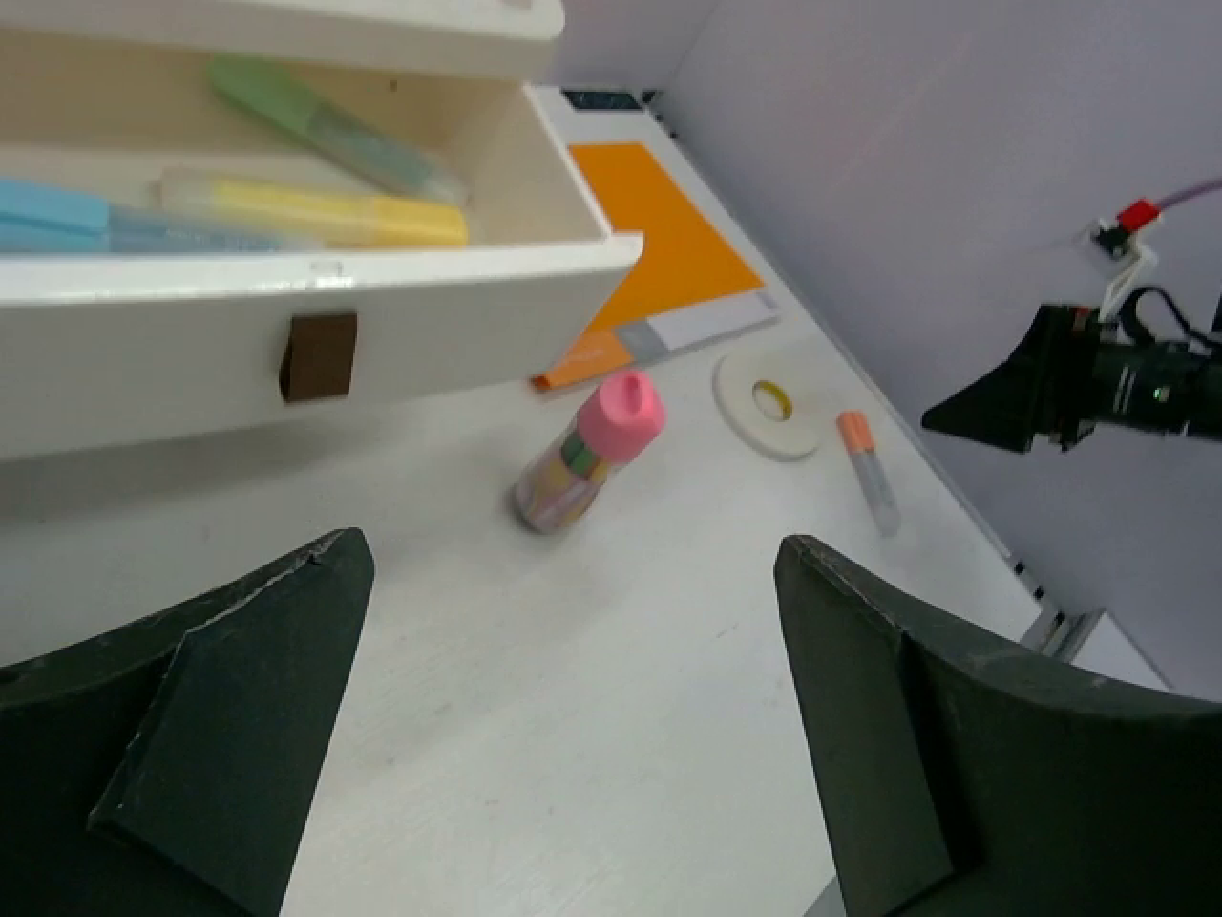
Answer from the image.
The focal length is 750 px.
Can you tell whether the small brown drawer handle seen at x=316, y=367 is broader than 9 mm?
Yes
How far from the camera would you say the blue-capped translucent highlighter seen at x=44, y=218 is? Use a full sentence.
The blue-capped translucent highlighter seen at x=44, y=218 has a depth from the camera of 237 mm.
